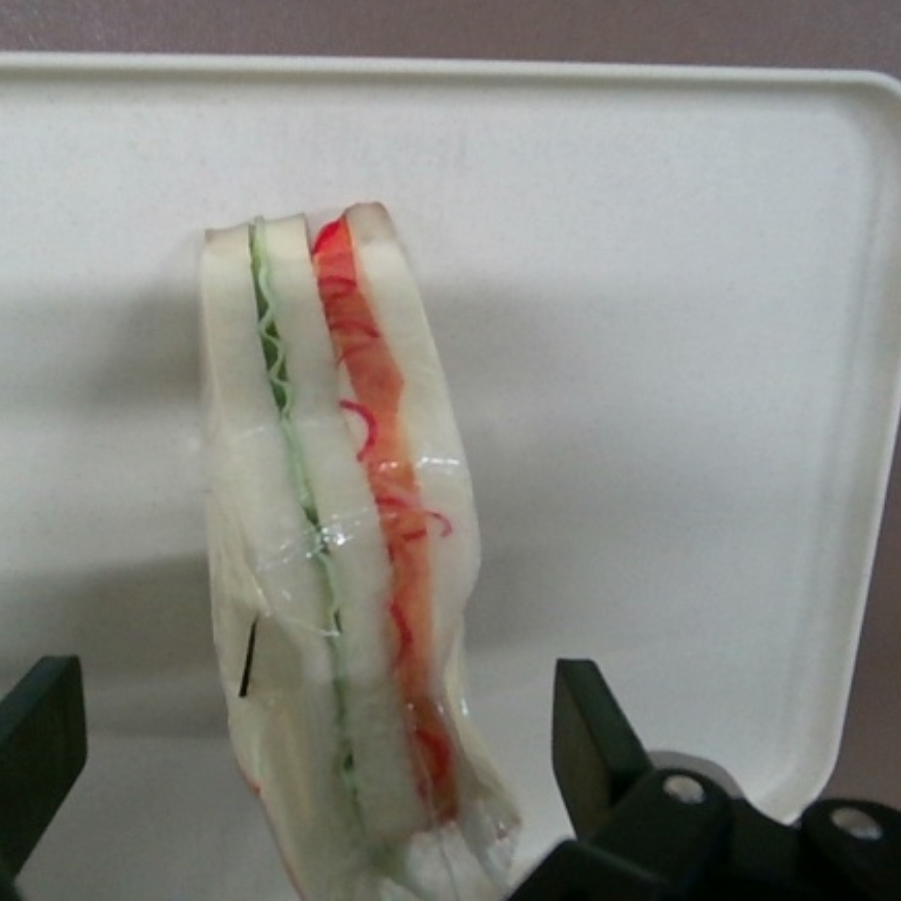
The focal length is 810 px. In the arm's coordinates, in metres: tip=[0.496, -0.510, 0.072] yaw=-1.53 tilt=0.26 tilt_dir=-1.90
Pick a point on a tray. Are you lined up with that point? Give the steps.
Tray: at (672, 259)
Spot straight below the gripper: (325, 671)
Offset right in the image ≈ 0.117 m
Offset up in the image ≈ 0.075 m
Image right, in the arm's axes = (cos(yaw), sin(yaw)) = (cos(-1.53), sin(-1.53)) = (0.041, -0.999)
Image up, in the arm's axes = (-sin(yaw), cos(yaw)) = (0.999, 0.041)
Move = offset right × image right + offset up × image up = 0.117 × (0.041, -0.999) + 0.075 × (0.999, 0.041) = (0.080, -0.114) m
Goal = tip + move = (0.496, -0.510) + (0.080, -0.114) = (0.576, -0.624) m
Length of the move = √(0.080² + (-0.114)²) = 0.139 m
Lined up (within 0.02 m)? 0.139 ≥ 0.02, so no
